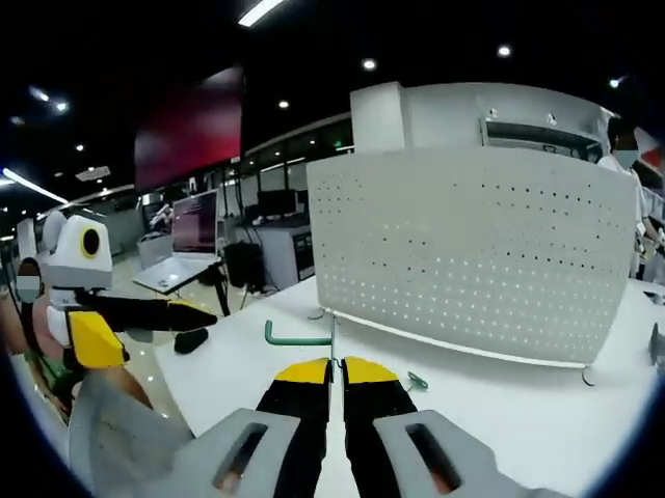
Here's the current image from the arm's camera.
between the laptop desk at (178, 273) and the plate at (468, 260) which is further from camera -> The laptop desk
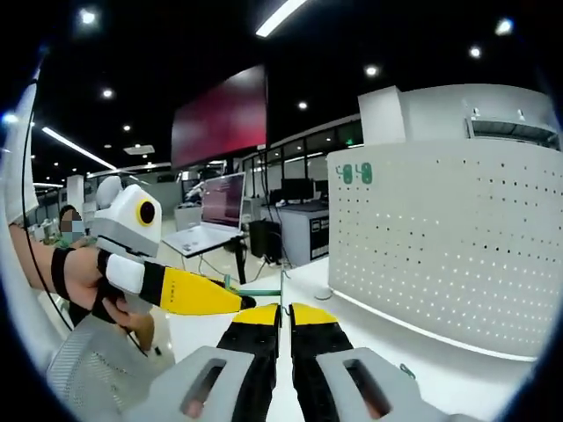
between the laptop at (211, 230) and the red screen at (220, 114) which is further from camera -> The laptop
